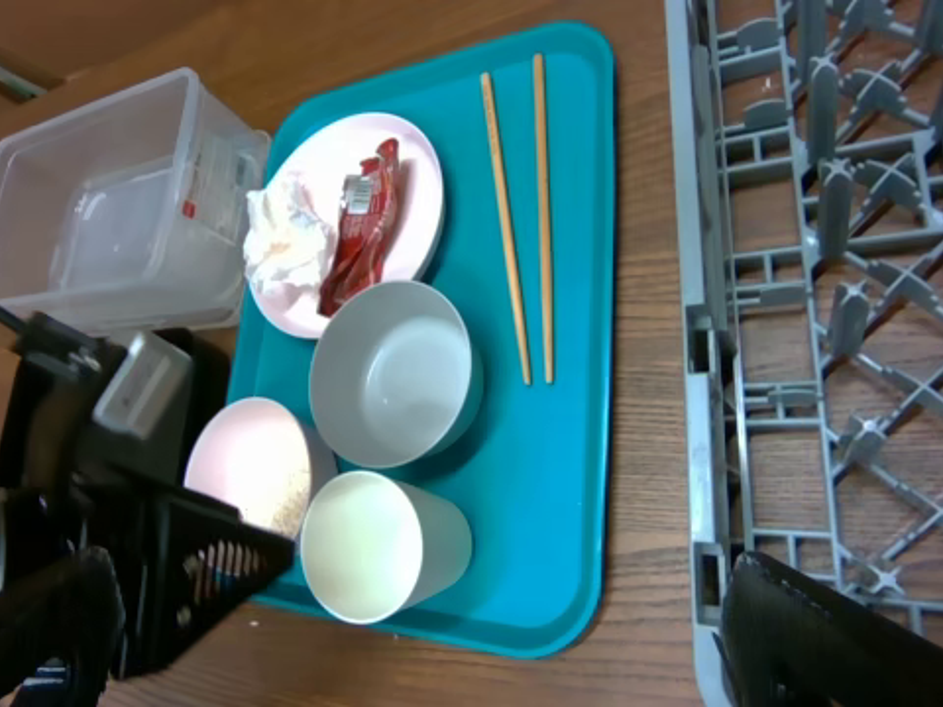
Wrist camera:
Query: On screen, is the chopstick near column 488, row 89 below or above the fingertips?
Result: In the photo, the chopstick near column 488, row 89 is above the fingertips.
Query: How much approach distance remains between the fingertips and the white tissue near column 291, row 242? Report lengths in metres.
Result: 0.423 m forward.
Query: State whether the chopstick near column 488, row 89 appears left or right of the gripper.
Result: Looks like right.
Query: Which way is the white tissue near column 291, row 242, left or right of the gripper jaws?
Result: Left.
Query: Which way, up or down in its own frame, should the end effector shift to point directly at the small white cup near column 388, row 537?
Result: Shift down.
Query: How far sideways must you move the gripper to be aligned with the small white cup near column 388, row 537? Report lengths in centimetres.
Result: 1.7 cm left.
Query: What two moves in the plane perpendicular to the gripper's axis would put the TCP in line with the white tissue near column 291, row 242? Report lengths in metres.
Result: It's 0.104 m left and 0.060 m down in the gripper's frame.
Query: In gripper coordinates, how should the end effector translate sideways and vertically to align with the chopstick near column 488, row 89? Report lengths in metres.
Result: To line the gripper up with the chopstick near column 488, row 89 in its own frame, it should move 0.048 m right and 0.052 m up.
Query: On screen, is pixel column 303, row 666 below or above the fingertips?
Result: Pixel column 303, row 666 appears below the fingertips in the photo.
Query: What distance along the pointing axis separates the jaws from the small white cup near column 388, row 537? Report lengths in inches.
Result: About 7.4 in, forward only.
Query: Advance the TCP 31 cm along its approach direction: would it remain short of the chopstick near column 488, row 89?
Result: yes
